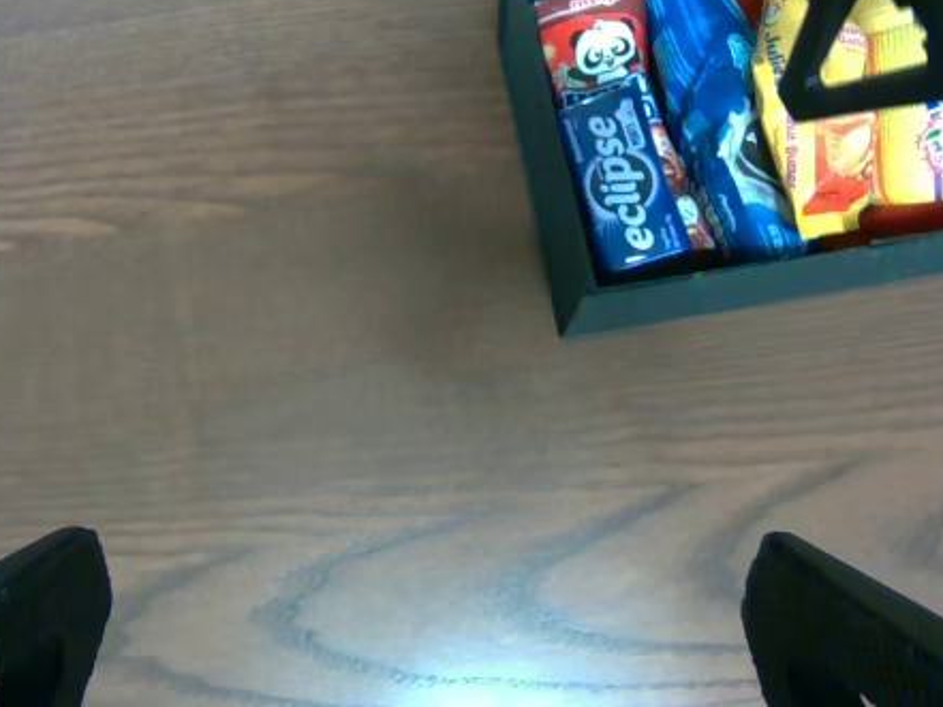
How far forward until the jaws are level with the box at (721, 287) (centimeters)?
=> 20.6
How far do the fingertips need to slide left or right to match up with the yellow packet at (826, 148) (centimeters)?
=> 16.8 to the right
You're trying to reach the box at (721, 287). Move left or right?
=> right
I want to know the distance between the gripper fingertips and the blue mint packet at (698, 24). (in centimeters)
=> 31.0
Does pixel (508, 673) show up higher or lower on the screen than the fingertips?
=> lower
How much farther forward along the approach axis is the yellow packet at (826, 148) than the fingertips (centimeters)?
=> 21.7
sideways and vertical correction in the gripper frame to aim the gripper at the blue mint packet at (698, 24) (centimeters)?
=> 12.8 to the right / 5.6 up
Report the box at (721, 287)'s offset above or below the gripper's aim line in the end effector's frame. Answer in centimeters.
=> 4.6 down
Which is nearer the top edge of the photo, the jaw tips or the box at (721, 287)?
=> the box at (721, 287)
